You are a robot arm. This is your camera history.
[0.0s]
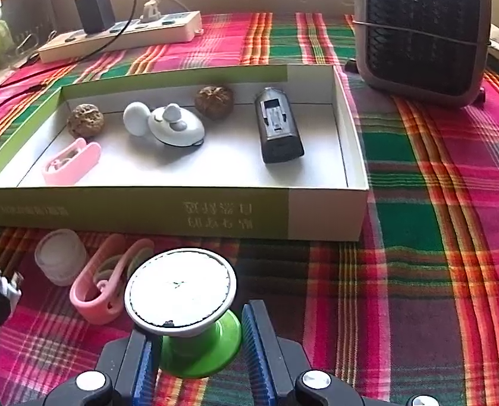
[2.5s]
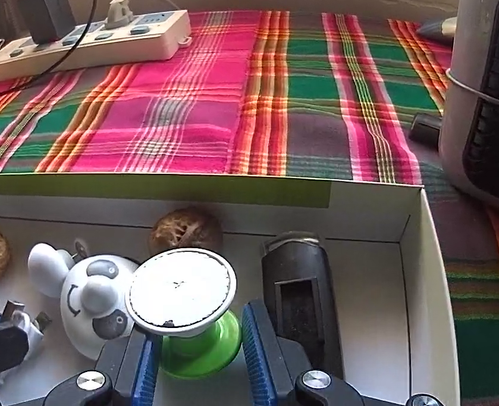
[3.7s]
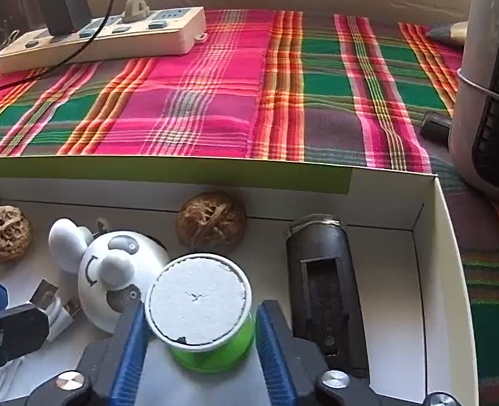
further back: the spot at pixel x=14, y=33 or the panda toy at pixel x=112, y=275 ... the spot at pixel x=14, y=33
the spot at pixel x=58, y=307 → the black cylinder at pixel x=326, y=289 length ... 4 inches
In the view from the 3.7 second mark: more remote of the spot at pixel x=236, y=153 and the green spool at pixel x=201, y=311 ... the spot at pixel x=236, y=153
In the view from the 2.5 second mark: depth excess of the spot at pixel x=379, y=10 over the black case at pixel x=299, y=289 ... 12 inches
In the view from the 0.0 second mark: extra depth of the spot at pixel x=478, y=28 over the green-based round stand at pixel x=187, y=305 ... 5 inches
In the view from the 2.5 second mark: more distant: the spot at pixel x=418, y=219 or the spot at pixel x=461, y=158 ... the spot at pixel x=461, y=158
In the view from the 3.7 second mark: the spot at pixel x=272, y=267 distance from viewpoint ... 6 inches
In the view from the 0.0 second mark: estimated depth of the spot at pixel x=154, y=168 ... 9 inches
